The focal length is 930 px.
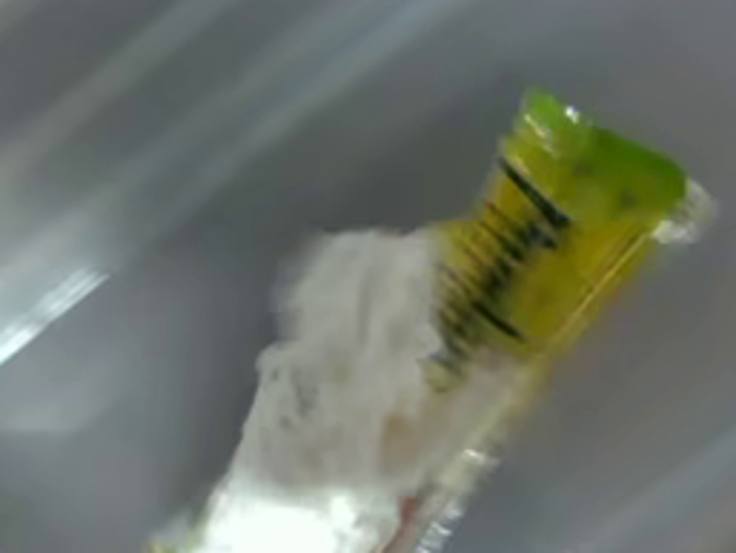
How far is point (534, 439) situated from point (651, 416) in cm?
2.5

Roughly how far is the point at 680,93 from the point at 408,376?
0.09 metres

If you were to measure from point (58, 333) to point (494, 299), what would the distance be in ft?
0.34

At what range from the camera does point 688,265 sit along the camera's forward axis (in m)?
0.21

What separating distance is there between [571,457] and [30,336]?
0.423ft

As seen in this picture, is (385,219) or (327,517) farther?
(385,219)

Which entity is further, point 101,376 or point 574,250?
point 101,376

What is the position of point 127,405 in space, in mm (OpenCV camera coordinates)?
(-57, 31, 215)

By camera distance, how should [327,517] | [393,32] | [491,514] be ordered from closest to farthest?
[327,517] < [491,514] < [393,32]

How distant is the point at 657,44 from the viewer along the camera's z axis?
0.726 ft

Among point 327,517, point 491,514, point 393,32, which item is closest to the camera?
point 327,517

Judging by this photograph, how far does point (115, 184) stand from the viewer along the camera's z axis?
0.23 metres

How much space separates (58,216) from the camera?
8.82 inches

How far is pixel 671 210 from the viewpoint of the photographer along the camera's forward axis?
7.78 inches

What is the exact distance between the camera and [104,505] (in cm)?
20.8

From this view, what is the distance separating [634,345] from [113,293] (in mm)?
119

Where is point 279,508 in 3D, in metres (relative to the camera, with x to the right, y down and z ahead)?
(-0.018, 0.046, 0.181)

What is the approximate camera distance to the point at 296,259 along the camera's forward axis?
8.60 inches

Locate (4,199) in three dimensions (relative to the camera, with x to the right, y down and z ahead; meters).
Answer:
(-0.092, -0.020, 0.226)

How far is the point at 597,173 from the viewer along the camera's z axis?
195 millimetres

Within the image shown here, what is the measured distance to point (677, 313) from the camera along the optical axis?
0.696 ft

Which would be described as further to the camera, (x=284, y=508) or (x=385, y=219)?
(x=385, y=219)

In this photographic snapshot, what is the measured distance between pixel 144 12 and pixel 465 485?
13.9 cm
